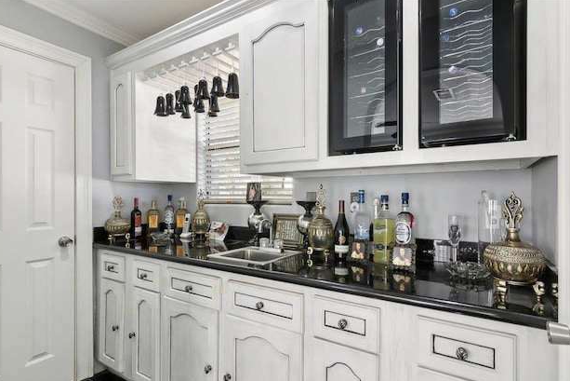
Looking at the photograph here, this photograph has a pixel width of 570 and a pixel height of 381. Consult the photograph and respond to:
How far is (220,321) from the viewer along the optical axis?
1519mm

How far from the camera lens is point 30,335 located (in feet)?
6.40

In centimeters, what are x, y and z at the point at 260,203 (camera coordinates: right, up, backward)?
(-16, -9, -210)

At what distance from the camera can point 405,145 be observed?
1246 mm

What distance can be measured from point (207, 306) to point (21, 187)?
56.9 inches

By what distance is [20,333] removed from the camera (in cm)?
191

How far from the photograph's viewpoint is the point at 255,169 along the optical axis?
171 cm

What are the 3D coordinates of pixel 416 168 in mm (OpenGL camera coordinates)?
(629, 106, -1475)

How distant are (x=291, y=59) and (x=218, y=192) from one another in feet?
4.30

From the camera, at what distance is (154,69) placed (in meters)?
2.17

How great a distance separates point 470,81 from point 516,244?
601 millimetres

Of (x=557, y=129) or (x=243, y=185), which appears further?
(x=243, y=185)

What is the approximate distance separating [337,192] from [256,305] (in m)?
0.81

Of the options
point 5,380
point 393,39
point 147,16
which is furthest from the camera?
point 147,16

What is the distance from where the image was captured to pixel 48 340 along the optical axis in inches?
80.0

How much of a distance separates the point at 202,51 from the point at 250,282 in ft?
4.70

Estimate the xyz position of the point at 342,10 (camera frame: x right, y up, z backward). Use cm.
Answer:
(26, 82, -141)

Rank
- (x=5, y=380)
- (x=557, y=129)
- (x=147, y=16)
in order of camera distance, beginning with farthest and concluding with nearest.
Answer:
1. (x=147, y=16)
2. (x=5, y=380)
3. (x=557, y=129)

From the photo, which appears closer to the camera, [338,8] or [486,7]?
[486,7]

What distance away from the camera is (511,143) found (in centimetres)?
104

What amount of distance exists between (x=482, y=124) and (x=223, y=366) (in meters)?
1.54

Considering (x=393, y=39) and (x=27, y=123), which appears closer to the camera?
(x=393, y=39)

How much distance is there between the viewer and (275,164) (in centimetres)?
162
